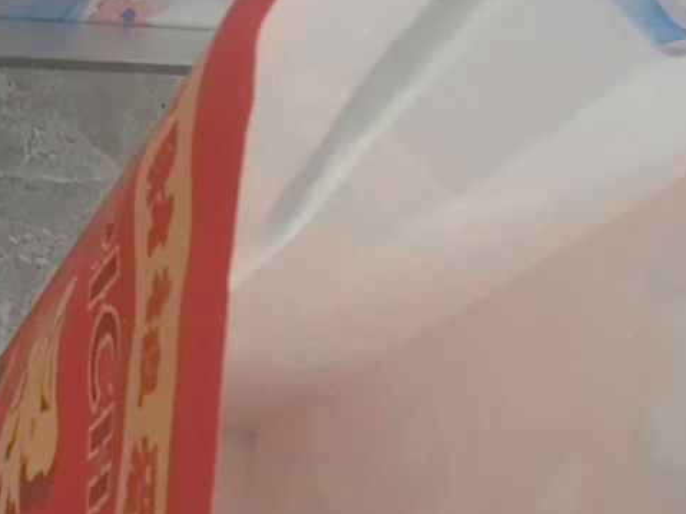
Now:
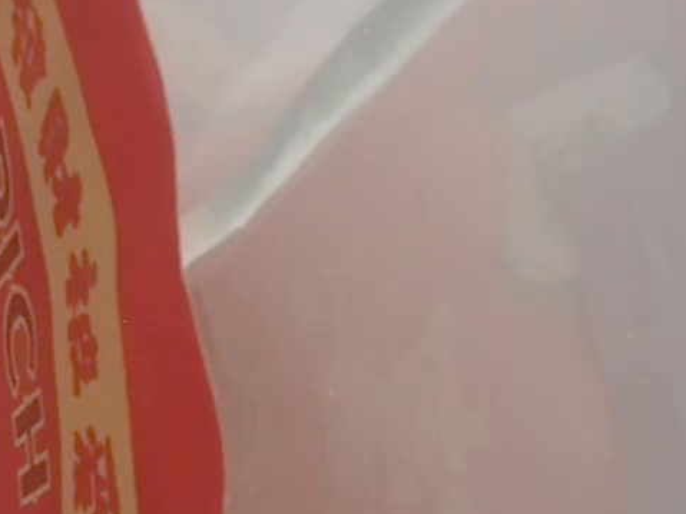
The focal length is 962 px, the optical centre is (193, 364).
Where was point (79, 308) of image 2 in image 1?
moved
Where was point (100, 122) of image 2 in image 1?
moved
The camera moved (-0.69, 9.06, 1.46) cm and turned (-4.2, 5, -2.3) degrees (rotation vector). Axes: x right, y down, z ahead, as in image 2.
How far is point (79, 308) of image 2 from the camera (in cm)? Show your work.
Same point in image 1: it moved, so can't triangulate
Depth by eye ≈ 11.5 cm
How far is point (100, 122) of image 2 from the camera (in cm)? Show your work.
Same point in image 1: it moved, so can't triangulate
Depth by eye ≈ 11.0 cm
